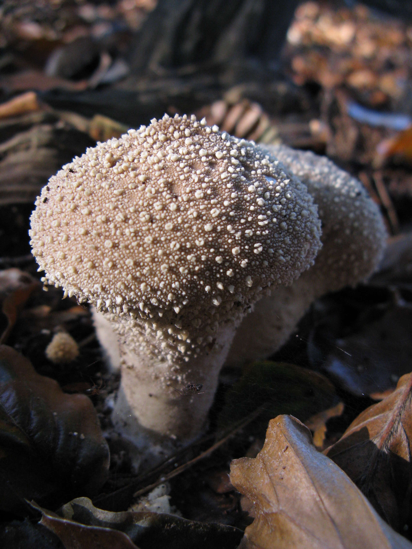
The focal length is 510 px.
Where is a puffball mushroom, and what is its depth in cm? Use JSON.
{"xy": [173, 255], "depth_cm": 7.0}
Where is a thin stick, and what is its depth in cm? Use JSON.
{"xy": [201, 455], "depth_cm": 9.4}
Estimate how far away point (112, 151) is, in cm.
7.7
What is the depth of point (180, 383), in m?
0.090
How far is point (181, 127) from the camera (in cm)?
7.9
